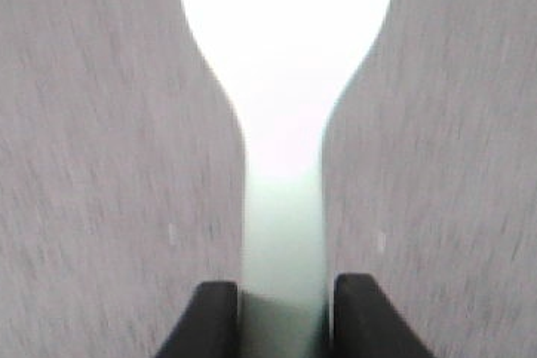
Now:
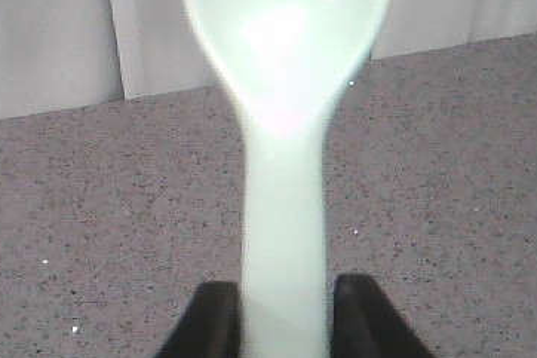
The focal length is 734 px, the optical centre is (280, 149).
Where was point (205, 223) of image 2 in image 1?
[182, 75]
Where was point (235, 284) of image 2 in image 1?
on the gripper
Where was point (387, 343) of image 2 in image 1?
on the gripper
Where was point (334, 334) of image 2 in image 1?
on the gripper
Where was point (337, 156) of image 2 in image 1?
out of view
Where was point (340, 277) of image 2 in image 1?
on the gripper
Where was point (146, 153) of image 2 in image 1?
out of view
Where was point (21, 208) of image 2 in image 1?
out of view
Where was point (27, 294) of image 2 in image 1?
out of view
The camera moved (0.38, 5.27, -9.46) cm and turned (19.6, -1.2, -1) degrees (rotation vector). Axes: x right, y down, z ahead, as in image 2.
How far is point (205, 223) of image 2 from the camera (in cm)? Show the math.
Match in image 1: (182, 75)
Lens distortion: small
Without the rotation = (182, 75) rotated by (-19.6, 1.2, 1) degrees = (195, 328)
Shift in y = 328 - 223 = 105 px
Pixels from centre = 328 - 149 = 179 px
Depth = (focal length * move down - pixels from centre * move ahead) / shift = (734 * 5.27 - 179 * (-9.46)) / 105 = (3868.18 - (-1693.34)) / 105 = 5561.52 / 105 = 53.0 cm
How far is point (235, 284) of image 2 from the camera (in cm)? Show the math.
Match in image 1: it moves with the camera, so can't triangulate
Depth ≈ 11.5 cm
